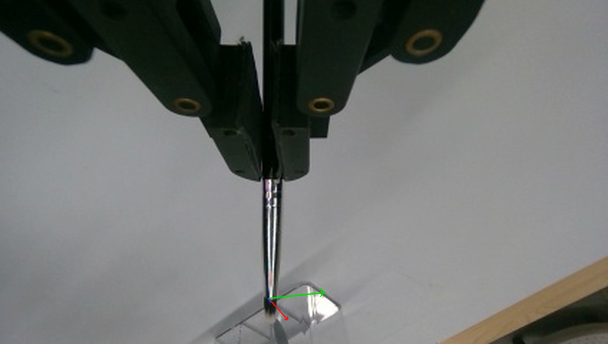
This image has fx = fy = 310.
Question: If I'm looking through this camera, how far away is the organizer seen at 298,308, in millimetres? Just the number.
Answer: 264

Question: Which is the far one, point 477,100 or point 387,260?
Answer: point 387,260

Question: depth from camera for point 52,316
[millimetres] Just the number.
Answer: 279

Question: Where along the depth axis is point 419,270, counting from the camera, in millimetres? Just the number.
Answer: 288

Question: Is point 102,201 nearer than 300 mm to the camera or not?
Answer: Yes.

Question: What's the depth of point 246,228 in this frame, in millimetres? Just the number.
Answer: 245

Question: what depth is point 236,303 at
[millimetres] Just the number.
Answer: 291

